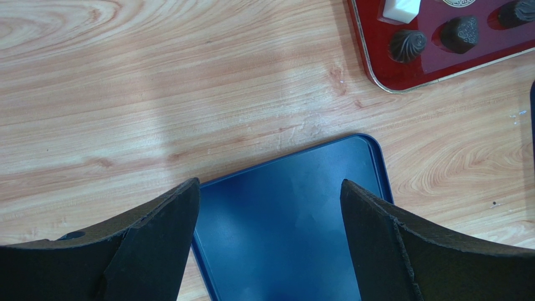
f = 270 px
In the approach direction, what's the distance between the fingertips and the blue tray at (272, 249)?
Answer:
0.012 m
